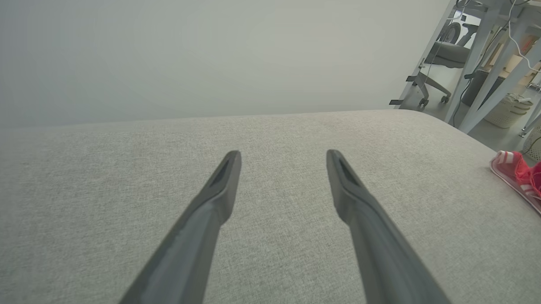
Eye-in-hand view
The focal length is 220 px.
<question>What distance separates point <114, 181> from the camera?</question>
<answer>~208 millimeters</answer>
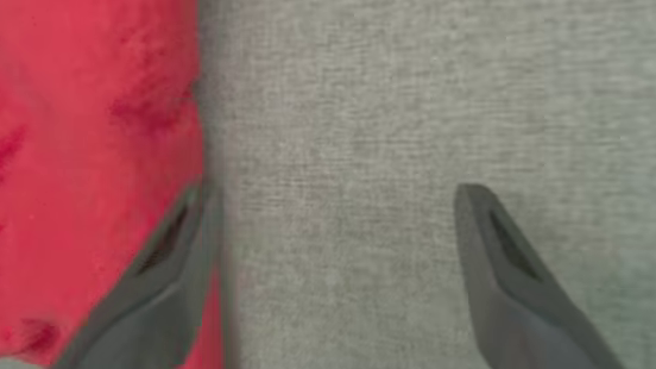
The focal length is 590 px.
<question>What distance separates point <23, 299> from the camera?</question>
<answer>~150 millimeters</answer>
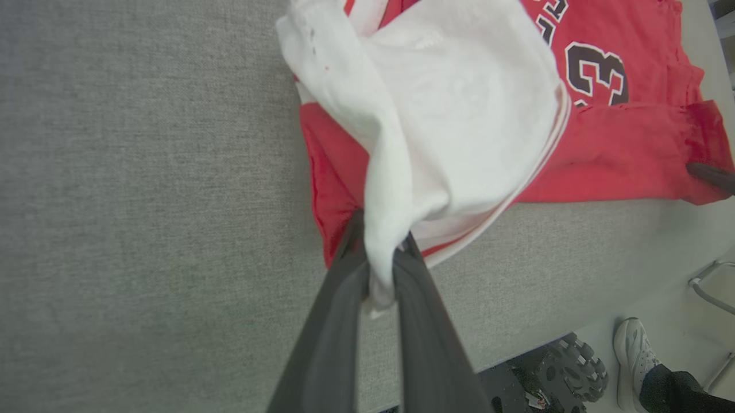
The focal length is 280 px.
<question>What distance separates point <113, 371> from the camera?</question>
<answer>~110 millimeters</answer>
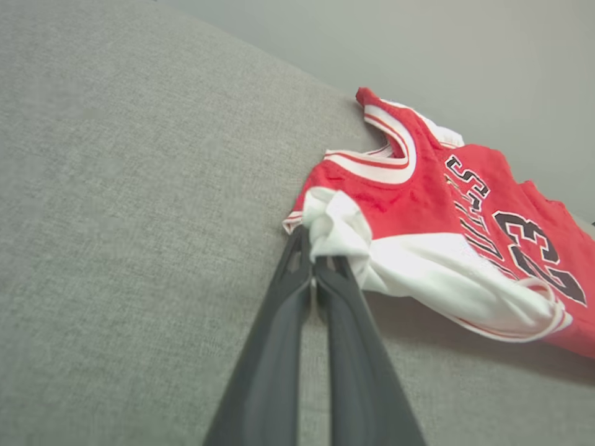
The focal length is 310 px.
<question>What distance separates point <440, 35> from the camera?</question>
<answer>~497 millimeters</answer>
